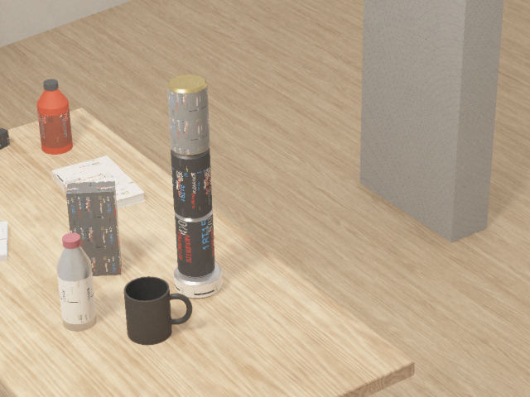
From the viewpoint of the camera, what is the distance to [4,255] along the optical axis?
8.416ft

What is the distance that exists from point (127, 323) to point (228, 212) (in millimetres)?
1951

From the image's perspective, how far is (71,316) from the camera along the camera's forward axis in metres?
2.36

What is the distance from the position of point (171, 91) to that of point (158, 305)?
1.159 feet

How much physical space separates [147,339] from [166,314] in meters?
0.05

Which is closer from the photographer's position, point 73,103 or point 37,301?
point 37,301

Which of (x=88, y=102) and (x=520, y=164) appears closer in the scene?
(x=520, y=164)

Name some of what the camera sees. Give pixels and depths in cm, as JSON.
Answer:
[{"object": "box", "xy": [96, 224], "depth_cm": 246.5}]

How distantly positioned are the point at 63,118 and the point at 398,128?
1506 millimetres

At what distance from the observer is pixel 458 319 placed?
3776mm

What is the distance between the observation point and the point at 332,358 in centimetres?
229.6

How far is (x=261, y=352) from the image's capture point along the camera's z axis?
2313 mm

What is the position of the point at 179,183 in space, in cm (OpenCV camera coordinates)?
(-14.4, -2.6, 235.1)

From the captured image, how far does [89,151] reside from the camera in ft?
9.62

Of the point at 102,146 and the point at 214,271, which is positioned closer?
the point at 214,271

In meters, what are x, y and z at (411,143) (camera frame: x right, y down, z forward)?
(0.432, -0.163, 4.128)

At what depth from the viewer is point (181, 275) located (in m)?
2.45

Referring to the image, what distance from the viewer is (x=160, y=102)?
16.261 ft
